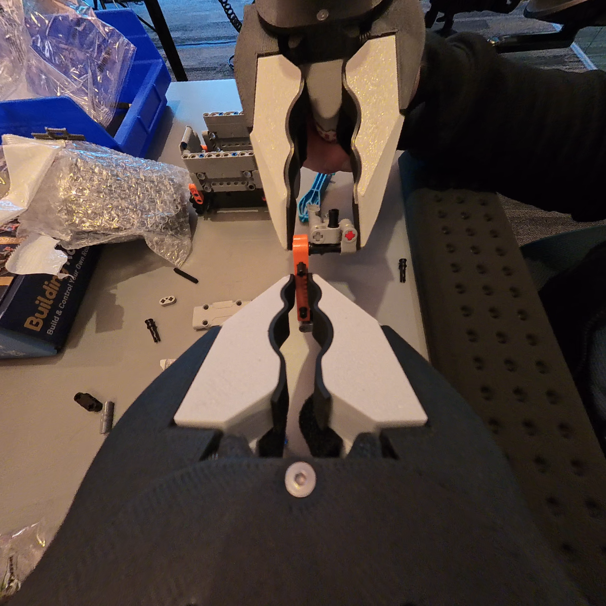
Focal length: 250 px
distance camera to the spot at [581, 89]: 8.8 inches
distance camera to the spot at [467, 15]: 75.7 inches
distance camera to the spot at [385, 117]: 4.8 inches
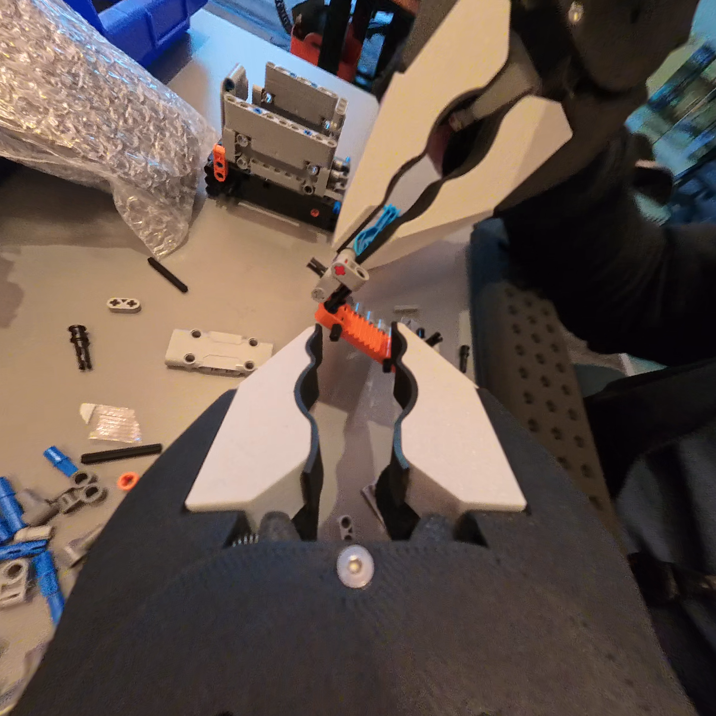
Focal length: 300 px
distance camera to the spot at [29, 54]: 5.6 inches
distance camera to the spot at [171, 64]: 11.8 inches
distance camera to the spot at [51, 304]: 6.5 inches
